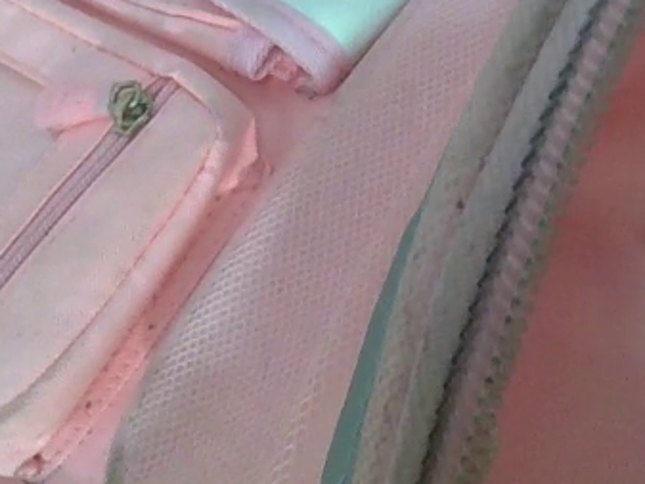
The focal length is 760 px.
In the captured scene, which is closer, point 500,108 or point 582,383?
point 500,108

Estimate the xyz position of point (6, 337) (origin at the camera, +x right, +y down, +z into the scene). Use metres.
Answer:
(-0.070, 0.021, 0.171)

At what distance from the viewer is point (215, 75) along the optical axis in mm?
198

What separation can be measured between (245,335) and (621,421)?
0.076 metres

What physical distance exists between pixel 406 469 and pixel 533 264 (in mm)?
20

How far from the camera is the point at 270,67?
0.629 feet

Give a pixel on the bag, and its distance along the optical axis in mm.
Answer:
(58, 199), 187 mm

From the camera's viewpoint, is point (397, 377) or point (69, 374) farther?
point (69, 374)

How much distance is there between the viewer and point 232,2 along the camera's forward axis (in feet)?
0.647

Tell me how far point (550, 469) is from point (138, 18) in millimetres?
156

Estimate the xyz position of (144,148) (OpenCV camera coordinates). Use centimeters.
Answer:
(-4.2, -2.2, 18.2)

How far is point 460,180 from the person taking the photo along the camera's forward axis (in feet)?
0.212

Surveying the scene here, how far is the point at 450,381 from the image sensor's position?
6.2 centimetres

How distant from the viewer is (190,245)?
0.176 m

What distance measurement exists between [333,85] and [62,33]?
8.3cm

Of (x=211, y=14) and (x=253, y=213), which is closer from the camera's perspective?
(x=253, y=213)

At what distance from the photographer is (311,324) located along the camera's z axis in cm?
15.3

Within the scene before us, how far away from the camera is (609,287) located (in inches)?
5.97
